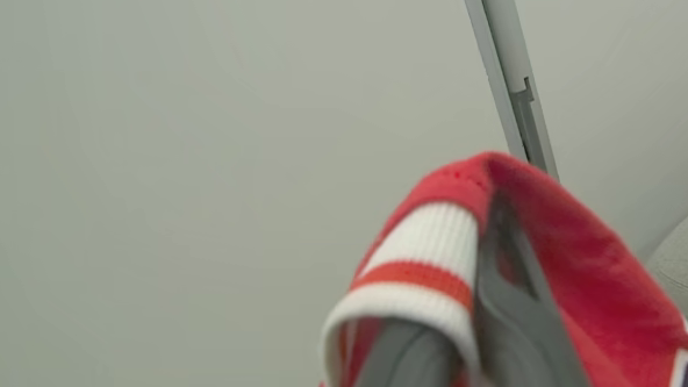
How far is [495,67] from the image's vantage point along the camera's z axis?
0.715 m

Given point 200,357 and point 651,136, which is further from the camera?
point 651,136

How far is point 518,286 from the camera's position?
80mm

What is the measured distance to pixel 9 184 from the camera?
52.4 cm

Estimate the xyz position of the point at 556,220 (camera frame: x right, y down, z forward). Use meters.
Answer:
(0.039, 0.005, 0.101)

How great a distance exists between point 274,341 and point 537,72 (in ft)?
1.557

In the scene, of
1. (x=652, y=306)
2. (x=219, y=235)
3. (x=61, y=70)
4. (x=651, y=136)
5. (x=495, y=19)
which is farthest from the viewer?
(x=651, y=136)

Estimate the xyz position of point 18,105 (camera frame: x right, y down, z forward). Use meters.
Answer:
(-0.254, -0.072, 0.519)

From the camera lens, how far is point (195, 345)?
0.603 metres

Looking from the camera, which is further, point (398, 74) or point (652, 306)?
point (398, 74)

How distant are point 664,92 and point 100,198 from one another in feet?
2.693

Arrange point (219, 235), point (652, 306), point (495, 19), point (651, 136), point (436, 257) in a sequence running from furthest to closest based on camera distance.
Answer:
1. point (651, 136)
2. point (495, 19)
3. point (219, 235)
4. point (652, 306)
5. point (436, 257)

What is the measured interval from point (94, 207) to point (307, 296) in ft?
0.723

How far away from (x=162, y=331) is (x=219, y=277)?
0.069 meters

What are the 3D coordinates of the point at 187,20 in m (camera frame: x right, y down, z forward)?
(-0.138, -0.159, 0.560)

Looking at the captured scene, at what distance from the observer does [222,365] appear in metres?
0.616

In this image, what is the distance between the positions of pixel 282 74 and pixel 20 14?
0.703 ft

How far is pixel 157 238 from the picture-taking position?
57.6cm

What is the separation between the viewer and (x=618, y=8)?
79.1cm

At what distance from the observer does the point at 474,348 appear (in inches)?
2.83

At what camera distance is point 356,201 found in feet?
2.145

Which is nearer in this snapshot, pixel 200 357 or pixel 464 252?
pixel 464 252

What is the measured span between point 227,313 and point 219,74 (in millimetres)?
234
